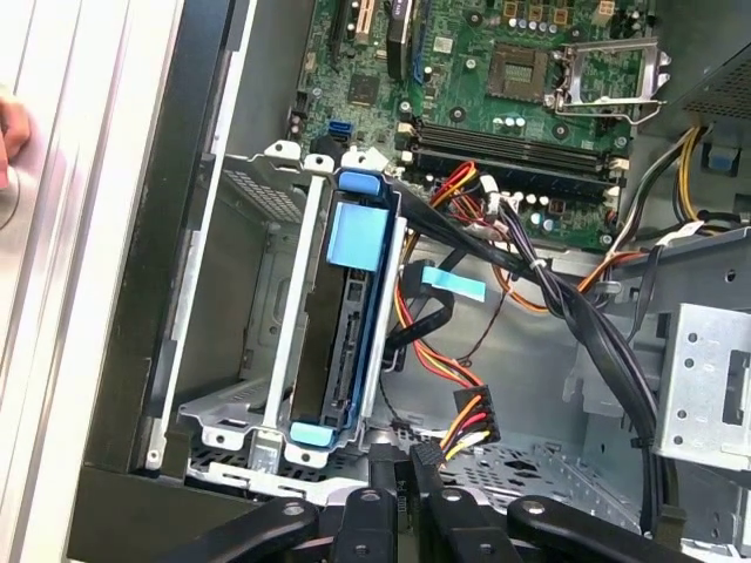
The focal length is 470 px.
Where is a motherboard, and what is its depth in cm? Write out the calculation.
Position in the image: (437, 82)
Edges: (302, 73), (630, 127)
Size in pixels = √((630 - 302)² + (127 - 73)²) = 332 px
Real size ≈ 24.3 cm
Depth = focal length · real size / size in pixels = 470 · 24.3 / 332 = 34.4 cm
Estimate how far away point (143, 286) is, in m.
0.180
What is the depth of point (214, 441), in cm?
18.9
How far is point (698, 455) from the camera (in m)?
0.178
